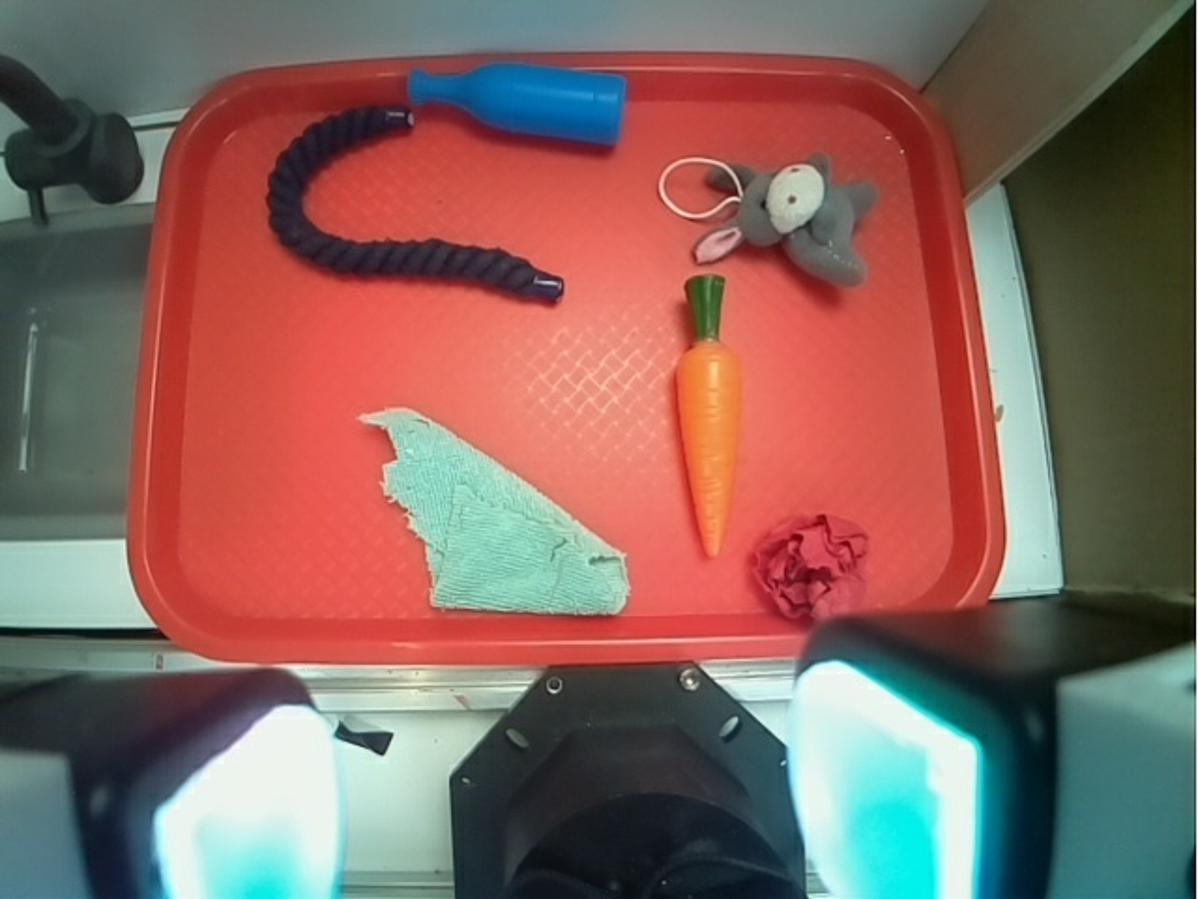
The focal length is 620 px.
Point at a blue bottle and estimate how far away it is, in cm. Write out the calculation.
Location: (526, 100)
Edges: (406, 87), (622, 111)
Span in pixels = √((622 − 406)² + (111 − 87)²) = 217 px
True span ≈ 10.9 cm
Distance = focal length × true span / span in pixels = 620 × 10.9 / 217 = 31.1 cm
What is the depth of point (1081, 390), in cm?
28.4
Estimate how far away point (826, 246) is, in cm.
27.8
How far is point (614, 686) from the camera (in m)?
0.269
